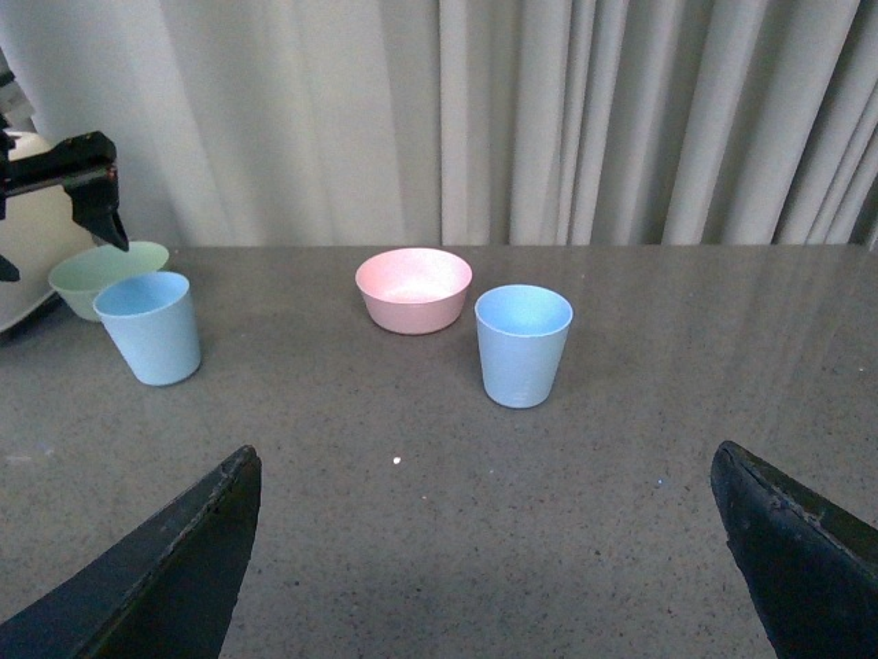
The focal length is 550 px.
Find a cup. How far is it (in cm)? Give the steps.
Pixel: (523, 319)
Edge pixels: (521, 285), (533, 405)
Size in the image = √((533 − 521)² + (405 − 285)²) = 121 px
True size ≈ 10.3 cm
Depth = focal length × true size ÷ size in the image = 550 × 10.3 ÷ 121 = 46.8 cm
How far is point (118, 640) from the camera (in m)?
0.061
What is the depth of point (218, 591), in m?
0.083
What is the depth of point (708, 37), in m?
0.603
